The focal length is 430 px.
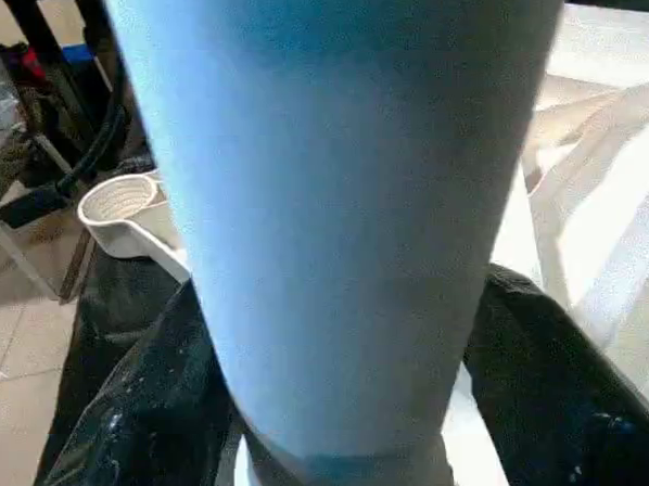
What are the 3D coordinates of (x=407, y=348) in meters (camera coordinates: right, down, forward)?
(0.012, 0.015, 0.061)

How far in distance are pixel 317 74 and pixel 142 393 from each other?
0.05 metres

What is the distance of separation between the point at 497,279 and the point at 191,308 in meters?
0.06

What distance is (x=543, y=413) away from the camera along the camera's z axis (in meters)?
0.07

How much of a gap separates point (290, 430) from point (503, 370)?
0.04 meters

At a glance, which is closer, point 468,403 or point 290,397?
point 290,397

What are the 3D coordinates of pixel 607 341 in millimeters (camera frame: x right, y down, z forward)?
(145, 50, 217)

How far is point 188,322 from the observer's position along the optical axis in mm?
69

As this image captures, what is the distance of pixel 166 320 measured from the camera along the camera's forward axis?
0.230 ft

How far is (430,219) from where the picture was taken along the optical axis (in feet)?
0.16

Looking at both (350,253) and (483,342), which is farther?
(483,342)

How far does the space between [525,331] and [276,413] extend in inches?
1.67

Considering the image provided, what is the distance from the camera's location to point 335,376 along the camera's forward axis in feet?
0.20

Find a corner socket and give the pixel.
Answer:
(122, 206)

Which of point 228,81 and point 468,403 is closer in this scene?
point 228,81

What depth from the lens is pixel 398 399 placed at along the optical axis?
67 millimetres

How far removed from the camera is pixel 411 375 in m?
0.07

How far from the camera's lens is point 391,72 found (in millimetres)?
38
